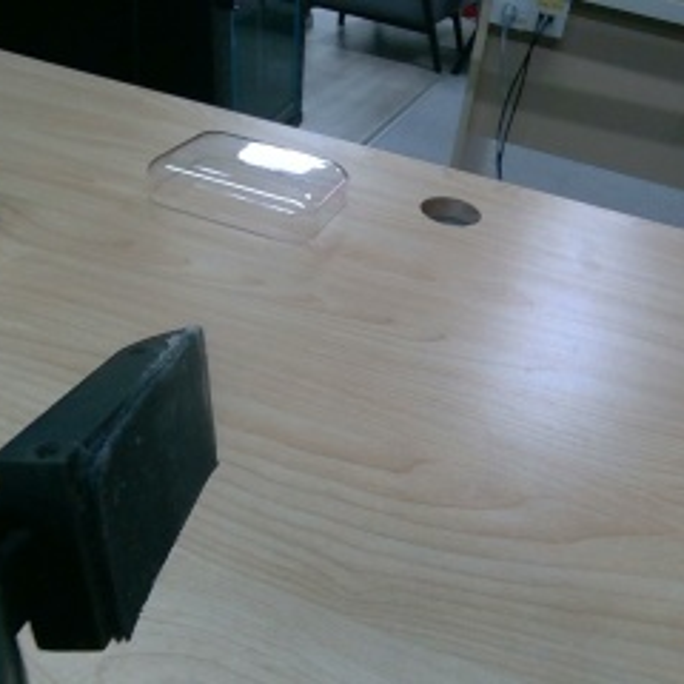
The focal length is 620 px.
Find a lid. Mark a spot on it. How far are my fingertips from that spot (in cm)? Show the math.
Where the fingertips would meet: at (472, 377), depth ≈ 11.2 cm
Lid: at (249, 180), depth ≈ 43.4 cm
Ahead = object depth - fingertip depth = 43.4 - 11.2 = 32.2 cm
Right of the fingertips ≈ -13.1 cm
Down from the fingertips ≈ -11.9 cm
Distance = sqrt(ahead^2 + right^2 + down^2) = sqrt(32.2^2 + (-13.1)^2 + (-11.9)^2) = 36.7 cm
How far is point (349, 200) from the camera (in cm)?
48.3
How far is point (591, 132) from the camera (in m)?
1.44
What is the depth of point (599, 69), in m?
1.35
